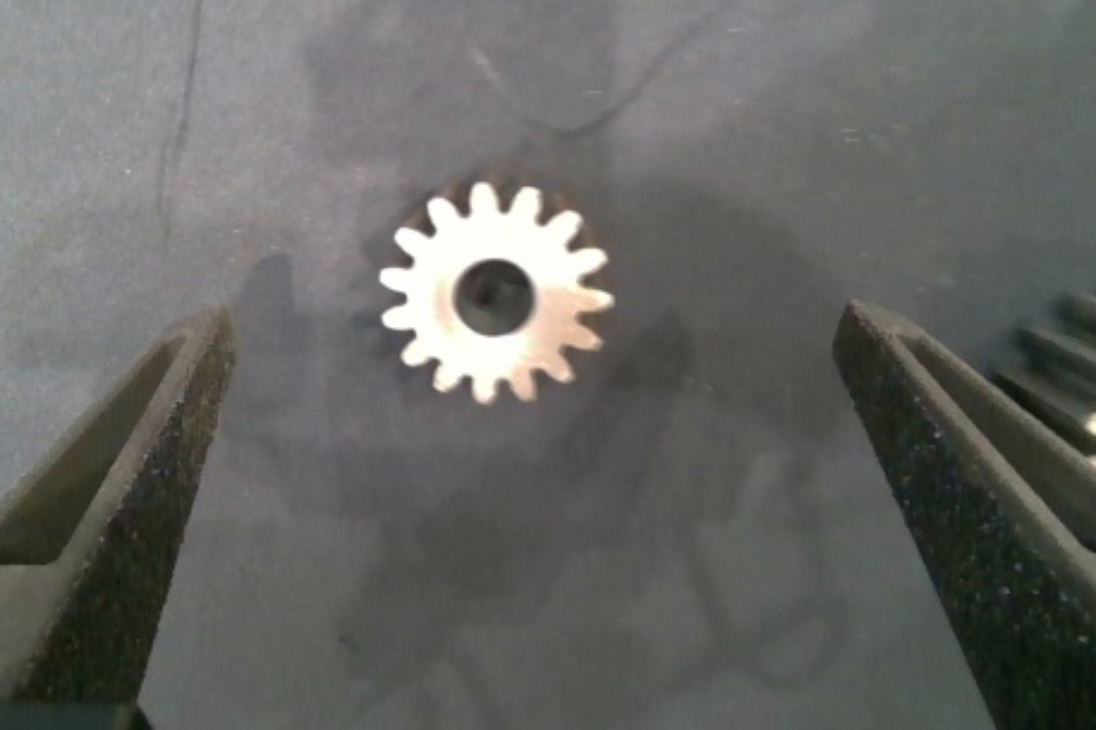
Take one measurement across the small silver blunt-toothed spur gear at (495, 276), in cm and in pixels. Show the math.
Actual span ~ 3.5 cm
Endpoints: (490, 187), (501, 380)
Apparent span = sqrt((501 - 490)**2 + (380 - 187)**2) = 193 px
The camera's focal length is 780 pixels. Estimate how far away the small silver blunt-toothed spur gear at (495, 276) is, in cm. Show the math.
Depth = focal length * actual span / apparent span = 780 * 3.5 / 193 = 14.1 cm
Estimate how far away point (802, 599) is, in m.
0.19
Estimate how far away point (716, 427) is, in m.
0.17
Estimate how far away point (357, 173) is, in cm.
15.6
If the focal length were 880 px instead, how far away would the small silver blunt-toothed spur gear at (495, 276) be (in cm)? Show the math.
Depth = focal length * actual span / apparent span = 880 * 3.5 / 193 = 16.0 cm
